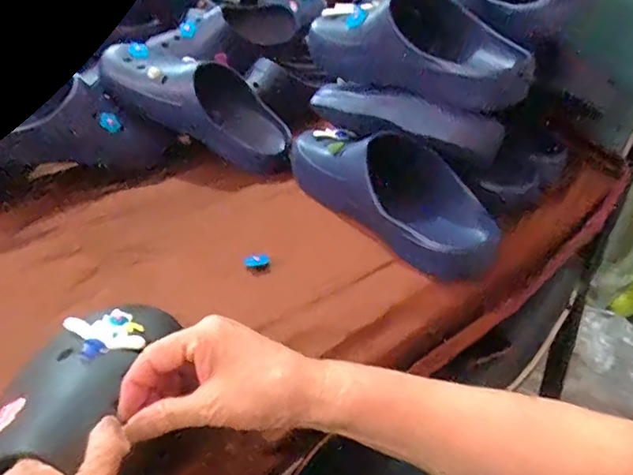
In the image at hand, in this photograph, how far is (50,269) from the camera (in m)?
0.61

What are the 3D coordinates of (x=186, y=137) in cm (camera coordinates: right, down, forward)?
(-17.6, -13.6, 71.2)

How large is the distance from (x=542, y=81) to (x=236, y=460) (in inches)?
21.82

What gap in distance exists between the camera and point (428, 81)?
21.46 inches

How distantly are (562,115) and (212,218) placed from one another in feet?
1.55

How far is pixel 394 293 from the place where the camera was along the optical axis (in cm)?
51.2

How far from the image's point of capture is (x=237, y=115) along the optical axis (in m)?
0.71

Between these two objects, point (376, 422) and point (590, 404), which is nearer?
point (376, 422)

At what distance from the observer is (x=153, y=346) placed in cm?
32.6

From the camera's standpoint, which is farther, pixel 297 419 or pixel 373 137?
pixel 373 137

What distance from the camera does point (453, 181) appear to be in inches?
22.53

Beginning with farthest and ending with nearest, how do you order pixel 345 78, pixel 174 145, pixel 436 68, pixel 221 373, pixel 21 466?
pixel 174 145 > pixel 345 78 > pixel 436 68 > pixel 221 373 > pixel 21 466

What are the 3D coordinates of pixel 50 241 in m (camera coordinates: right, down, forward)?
(-0.319, 0.005, 0.628)

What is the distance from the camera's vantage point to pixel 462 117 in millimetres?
543

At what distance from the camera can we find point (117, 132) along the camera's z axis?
0.70m

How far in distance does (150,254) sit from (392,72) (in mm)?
381

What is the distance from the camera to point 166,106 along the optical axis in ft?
2.23

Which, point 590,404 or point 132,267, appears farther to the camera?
point 590,404

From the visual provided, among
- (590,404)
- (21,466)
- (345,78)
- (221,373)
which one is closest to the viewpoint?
(21,466)

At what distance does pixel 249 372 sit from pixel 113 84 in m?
0.54

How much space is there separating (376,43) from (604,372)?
966 mm

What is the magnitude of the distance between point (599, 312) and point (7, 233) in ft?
4.17

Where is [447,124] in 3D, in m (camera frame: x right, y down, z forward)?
(0.140, -0.121, 0.559)
